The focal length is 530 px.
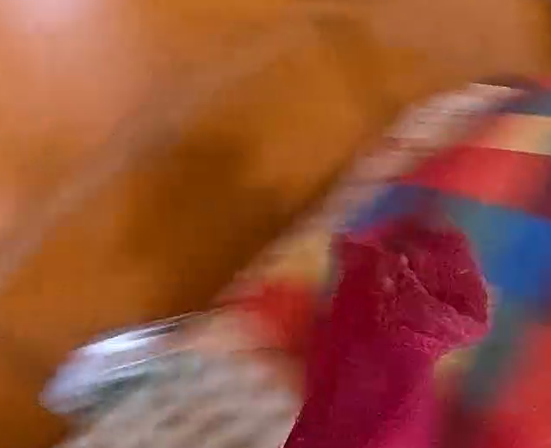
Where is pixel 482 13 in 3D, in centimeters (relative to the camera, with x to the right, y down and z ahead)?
(22.9, -25.6, 55.0)

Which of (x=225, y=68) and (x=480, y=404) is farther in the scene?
(x=225, y=68)

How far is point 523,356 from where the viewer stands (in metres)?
0.209

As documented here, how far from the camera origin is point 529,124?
321mm

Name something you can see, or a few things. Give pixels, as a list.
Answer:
- sleeve (376, 372)

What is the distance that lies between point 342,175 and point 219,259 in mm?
144

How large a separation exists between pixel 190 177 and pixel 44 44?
6.44 inches

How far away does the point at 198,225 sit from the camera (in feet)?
1.475

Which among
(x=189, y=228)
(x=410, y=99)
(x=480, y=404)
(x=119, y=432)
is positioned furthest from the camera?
(x=410, y=99)

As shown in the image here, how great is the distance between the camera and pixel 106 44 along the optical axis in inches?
14.73

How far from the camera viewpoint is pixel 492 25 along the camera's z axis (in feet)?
1.839

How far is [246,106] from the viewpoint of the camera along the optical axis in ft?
1.459

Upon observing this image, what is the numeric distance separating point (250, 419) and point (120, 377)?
149mm

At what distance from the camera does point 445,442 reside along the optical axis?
210 mm

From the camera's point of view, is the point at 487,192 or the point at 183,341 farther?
the point at 183,341

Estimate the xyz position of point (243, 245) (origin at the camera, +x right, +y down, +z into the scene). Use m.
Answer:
(-0.029, 0.019, 0.474)

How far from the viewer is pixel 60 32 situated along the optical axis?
35.4 cm

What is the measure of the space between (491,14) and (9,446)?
0.673 m
